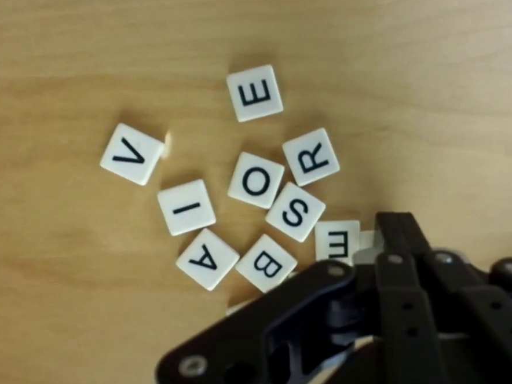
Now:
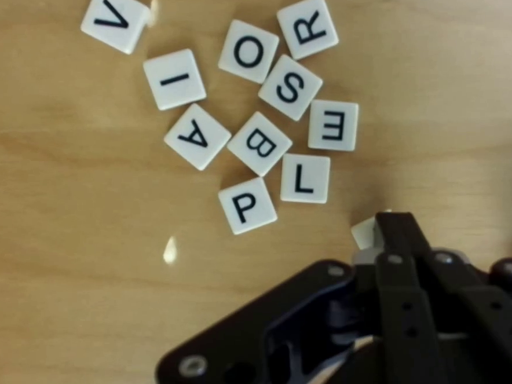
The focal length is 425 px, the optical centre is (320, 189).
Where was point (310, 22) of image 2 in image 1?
[313, 153]
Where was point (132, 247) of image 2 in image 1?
[143, 364]
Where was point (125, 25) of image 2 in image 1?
[142, 161]
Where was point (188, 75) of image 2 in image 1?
[199, 204]
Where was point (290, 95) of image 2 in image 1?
[295, 219]
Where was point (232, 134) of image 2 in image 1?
[240, 256]
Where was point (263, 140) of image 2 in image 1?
[270, 261]
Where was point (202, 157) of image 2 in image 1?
[211, 278]
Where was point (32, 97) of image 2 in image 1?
[52, 226]
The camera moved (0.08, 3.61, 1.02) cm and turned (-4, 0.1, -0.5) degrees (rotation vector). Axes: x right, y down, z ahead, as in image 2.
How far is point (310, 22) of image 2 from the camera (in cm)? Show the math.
Match in image 1: (313, 153)
Lens distortion: small
Corrected for the turn = (313, 153) rotated by (4, -0.1, 0.5) degrees = (313, 123)
Shift in y = 123 - 22 = 101 px
Pixels from centre = 123 - 189 = -66 px
Depth = (focal length * move down - pixels from centre * move ahead) / shift = (425 * 3.61 - (-66) * 1.02) / 101 = (1534.25 - (-67.32)) / 101 = 1601.57 / 101 = 15.9 cm
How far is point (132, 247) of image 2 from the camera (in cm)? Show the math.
Match in image 1: (143, 364)
Lens distortion: small
Corrected for the turn = (143, 364) rotated by (4, -0.1, 0.5) degrees = (145, 329)
Shift in y = 329 - 247 = 82 px
Pixels from centre = 329 - 189 = 140 px
Depth = (focal length * move down - pixels from centre * move ahead) / shift = (425 * 3.61 - 140 * 1.02) / 82 = (1534.25 - 142.8) / 82 = 1391.45 / 82 = 17.0 cm
